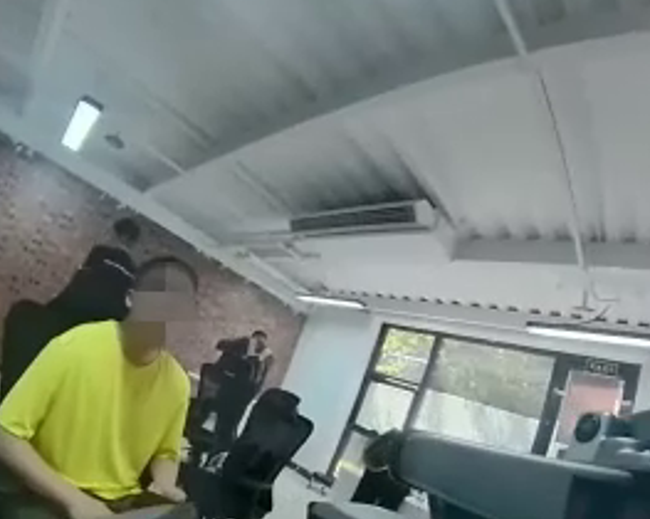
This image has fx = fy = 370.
how about the point at column 376, row 132, is it farther than 1.7 m from the camera
Answer:
yes
Could you work out the distance between the point at column 161, row 228 and the point at column 92, row 18? A rough figure will do.
Answer:
Best guess: 2.7 m.
What is the distance between the camera and the point at column 161, row 228? A rough figure will do.
Answer:
Approximately 4.4 m.
As seen in the photo, which lies farther from the camera: the point at column 92, row 18 or the point at column 77, row 127?
Answer:
The point at column 77, row 127, it's more distant.
Which is farther away in this picture, the point at column 455, row 40 or the point at column 337, row 97?
Answer:
The point at column 337, row 97.
dist the point at column 455, row 40 to the point at column 532, row 196? A rough figure will do.
Answer:
I'd say 1.3 m.
